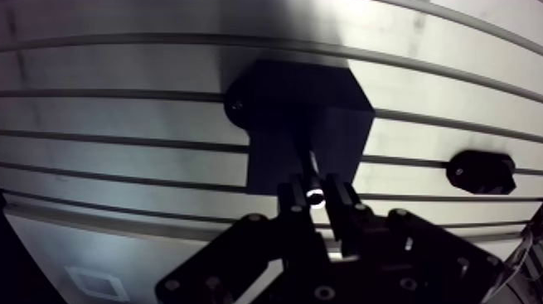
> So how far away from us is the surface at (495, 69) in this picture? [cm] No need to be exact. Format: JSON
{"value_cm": 24}
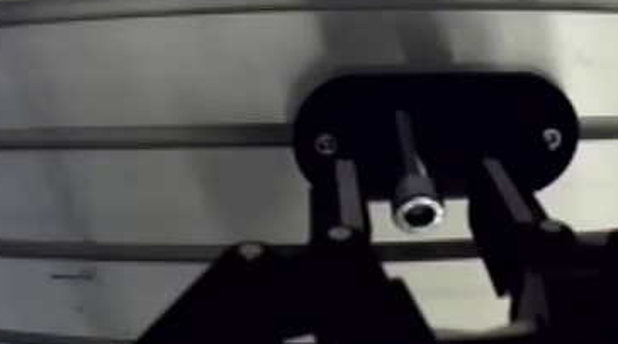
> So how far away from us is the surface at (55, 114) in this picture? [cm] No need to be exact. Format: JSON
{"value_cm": 23}
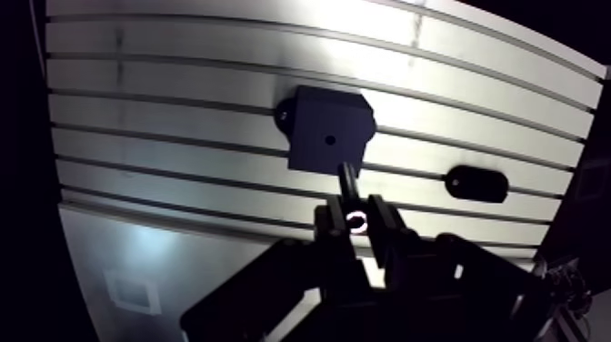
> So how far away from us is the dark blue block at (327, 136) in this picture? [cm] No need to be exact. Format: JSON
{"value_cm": 34}
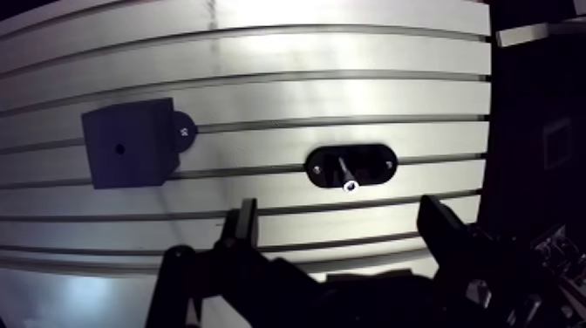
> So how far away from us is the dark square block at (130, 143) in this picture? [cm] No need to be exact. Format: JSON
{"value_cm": 28}
